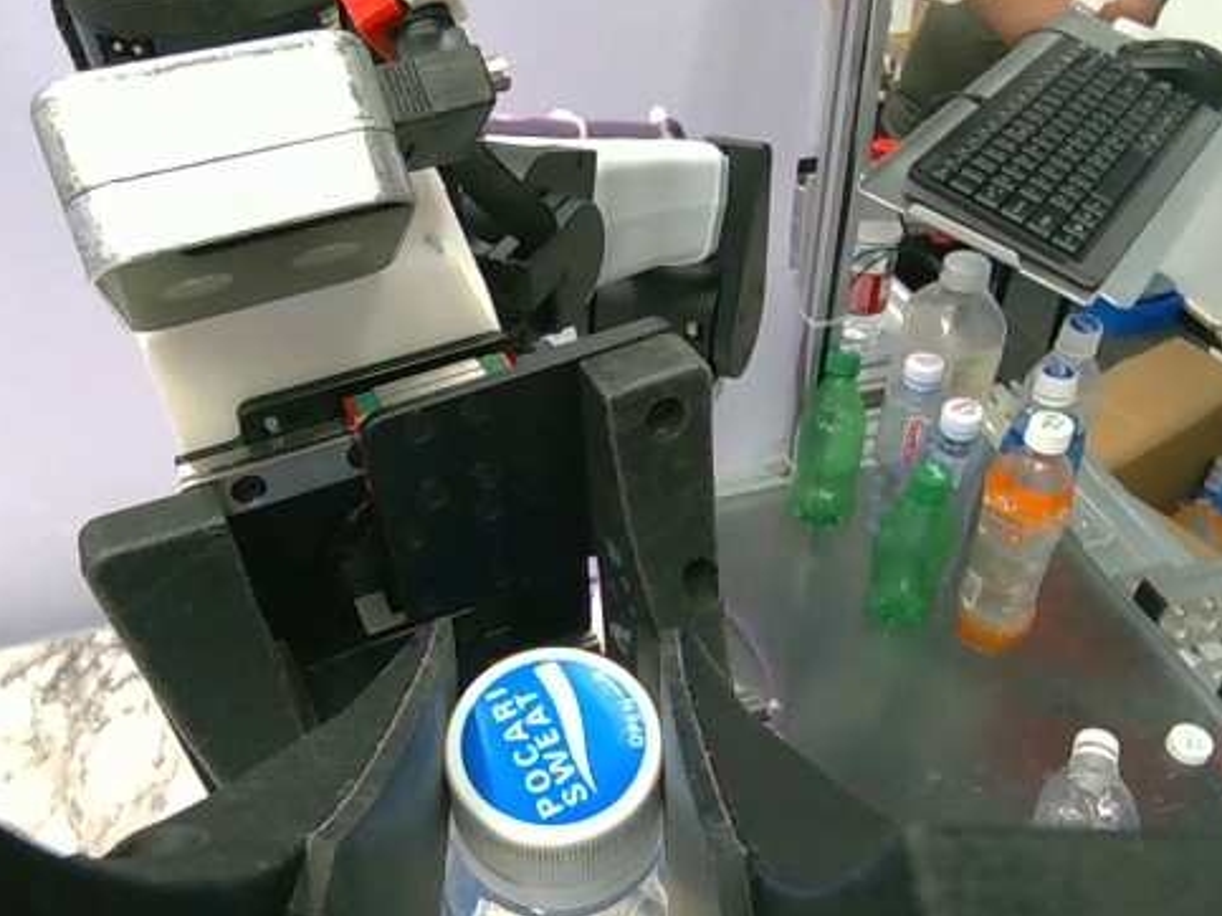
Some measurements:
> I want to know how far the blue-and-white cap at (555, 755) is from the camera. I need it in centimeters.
12.5 centimeters
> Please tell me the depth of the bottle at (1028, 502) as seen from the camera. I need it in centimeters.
72.5 centimeters
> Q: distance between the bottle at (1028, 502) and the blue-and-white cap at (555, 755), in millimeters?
680 millimeters
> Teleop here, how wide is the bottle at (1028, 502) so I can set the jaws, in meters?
0.058 meters
